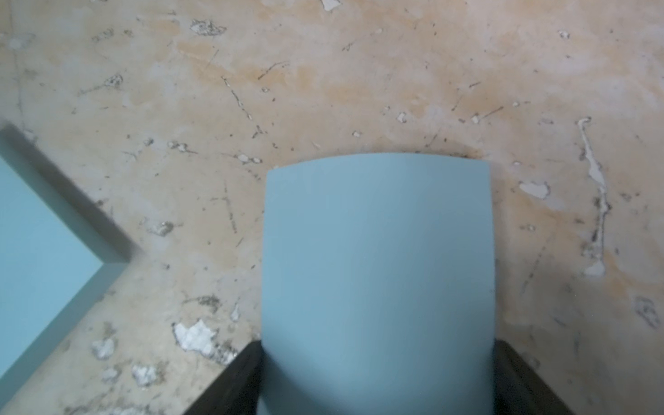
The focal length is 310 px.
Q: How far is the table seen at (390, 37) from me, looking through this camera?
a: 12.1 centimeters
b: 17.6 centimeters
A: a
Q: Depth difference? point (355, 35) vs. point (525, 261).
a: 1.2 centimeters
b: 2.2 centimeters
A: b
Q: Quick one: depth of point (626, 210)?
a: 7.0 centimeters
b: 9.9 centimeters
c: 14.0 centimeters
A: b
